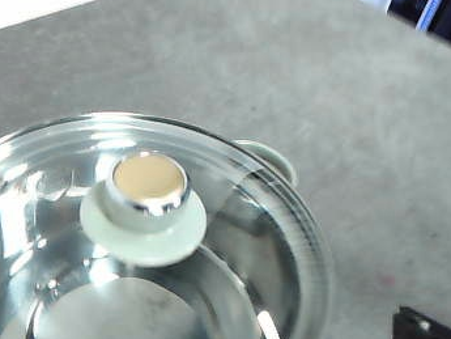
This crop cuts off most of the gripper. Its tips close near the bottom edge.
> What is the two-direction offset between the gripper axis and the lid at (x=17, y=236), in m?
The alignment correction needed for the lid at (x=17, y=236) in the gripper frame is 0.116 meters left and 0.081 meters down.
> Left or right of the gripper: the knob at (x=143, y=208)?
The answer is left.
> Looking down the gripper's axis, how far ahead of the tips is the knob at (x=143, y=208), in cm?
Roughly 17.2 centimeters ahead of the tips.
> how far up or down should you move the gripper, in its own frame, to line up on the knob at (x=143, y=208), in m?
For the arm to point straight at the knob at (x=143, y=208), its up/down shift in the tool frame is 0.035 meters down.
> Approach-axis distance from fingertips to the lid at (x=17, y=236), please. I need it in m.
About 0.244 meters along the axis.
